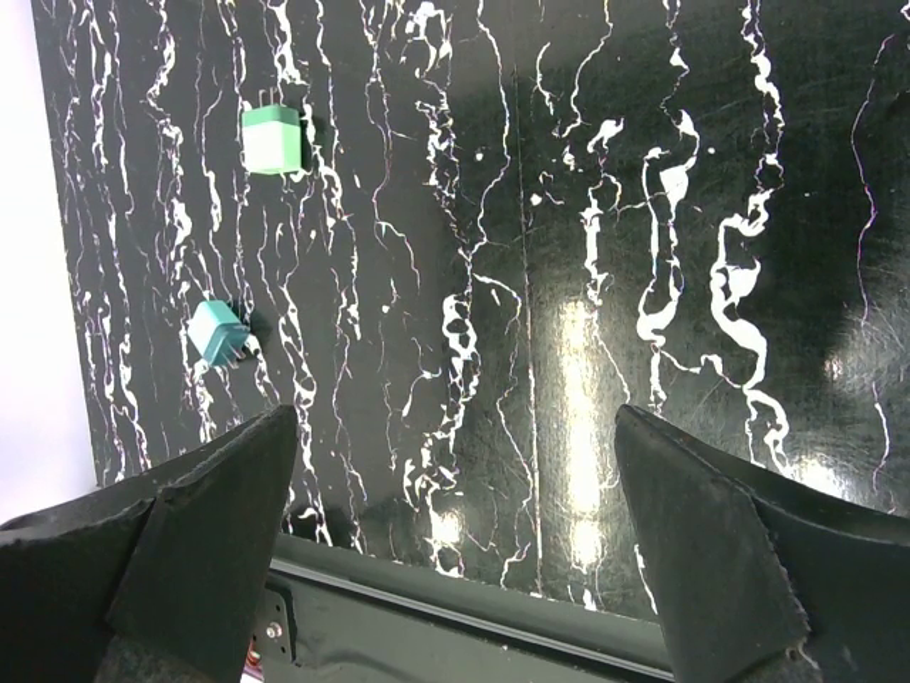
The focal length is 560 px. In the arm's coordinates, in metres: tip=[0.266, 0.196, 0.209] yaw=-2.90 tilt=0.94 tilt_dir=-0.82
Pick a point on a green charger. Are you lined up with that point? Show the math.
Green charger: at (273, 140)
Spot straight below the gripper: (649, 355)
Error right in the image: about -0.267 m
Error up in the image: about 0.150 m
Image right, in the arm's axes = (cos(yaw), sin(yaw)) = (cos(-2.90), sin(-2.90)) = (-0.971, -0.239)
Image up, in the arm's axes = (-sin(yaw), cos(yaw)) = (0.239, -0.971)
Move = error right * image right + error up * image up = -0.267 * (-0.971, -0.239) + 0.150 * (0.239, -0.971) = (0.295, -0.082) m
New position = tip + move = (0.266, 0.196) + (0.295, -0.082) = (0.561, 0.114) m
Distance to move = sqrt(0.295^2 + (-0.082)^2) = 0.306 m
Lined up (within 0.02 m)? 0.306 >= 0.02, so no
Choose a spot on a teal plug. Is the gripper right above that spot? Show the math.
Teal plug: at (218, 332)
Spot straight below the gripper: (649, 355)
Error right in the image: about -0.350 m
Error up in the image: about 0.005 m
Image right, in the arm's axes = (cos(yaw), sin(yaw)) = (cos(-2.90), sin(-2.90)) = (-0.971, -0.239)
Image up, in the arm's axes = (-sin(yaw), cos(yaw)) = (0.239, -0.971)
Move = error right * image right + error up * image up = -0.350 * (-0.971, -0.239) + 0.005 * (0.239, -0.971) = (0.341, 0.079) m
New position = tip + move = (0.266, 0.196) + (0.341, 0.079) = (0.607, 0.275) m
Distance to move = sqrt(0.341^2 + 0.079^2) = 0.350 m
Lined up (within 0.02 m)? 0.350 >= 0.02, so no
